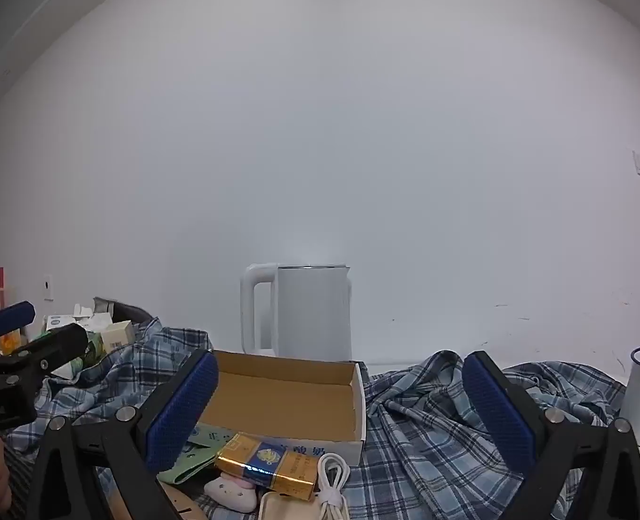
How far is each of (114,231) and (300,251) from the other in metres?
0.520

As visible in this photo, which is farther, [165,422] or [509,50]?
[509,50]

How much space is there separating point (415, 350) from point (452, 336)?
0.087 metres

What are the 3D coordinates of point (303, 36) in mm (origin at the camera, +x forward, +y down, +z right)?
(571, -562, -51)

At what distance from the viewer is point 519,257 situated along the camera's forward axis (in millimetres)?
536

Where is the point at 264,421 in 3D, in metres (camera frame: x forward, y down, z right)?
(0.322, 0.202, -0.073)

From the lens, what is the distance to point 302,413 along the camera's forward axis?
34.3 cm

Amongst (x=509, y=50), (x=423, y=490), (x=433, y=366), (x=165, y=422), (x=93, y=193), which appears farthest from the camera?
(x=93, y=193)

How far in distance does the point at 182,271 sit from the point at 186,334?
0.171 m

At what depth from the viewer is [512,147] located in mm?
530

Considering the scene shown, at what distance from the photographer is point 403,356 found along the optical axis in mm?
568

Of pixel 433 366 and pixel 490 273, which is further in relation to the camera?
pixel 490 273

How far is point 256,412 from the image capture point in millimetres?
338

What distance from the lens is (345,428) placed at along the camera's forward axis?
31.0cm

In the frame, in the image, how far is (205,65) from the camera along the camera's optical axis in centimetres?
59.9

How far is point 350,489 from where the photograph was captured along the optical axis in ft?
0.678

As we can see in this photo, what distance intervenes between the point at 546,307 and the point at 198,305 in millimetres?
812

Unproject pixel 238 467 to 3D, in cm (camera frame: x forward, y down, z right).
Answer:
(18.9, 17.1, -7.1)

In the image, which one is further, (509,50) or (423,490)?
(509,50)

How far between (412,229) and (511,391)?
1.704 ft

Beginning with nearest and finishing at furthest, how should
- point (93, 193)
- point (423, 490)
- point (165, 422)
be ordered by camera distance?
point (165, 422)
point (423, 490)
point (93, 193)

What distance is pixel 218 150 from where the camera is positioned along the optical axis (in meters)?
0.603

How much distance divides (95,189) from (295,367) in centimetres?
75.4
